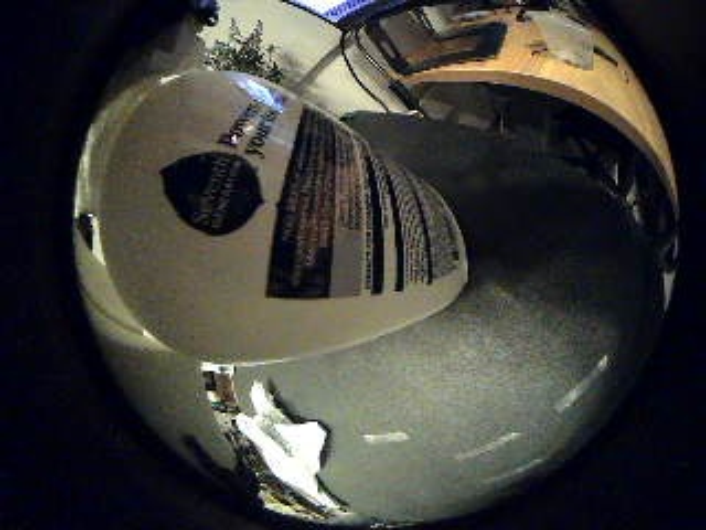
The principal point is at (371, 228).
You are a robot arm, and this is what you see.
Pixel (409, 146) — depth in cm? 18 cm
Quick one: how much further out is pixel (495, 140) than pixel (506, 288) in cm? 3 cm
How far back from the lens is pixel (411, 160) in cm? 17 cm
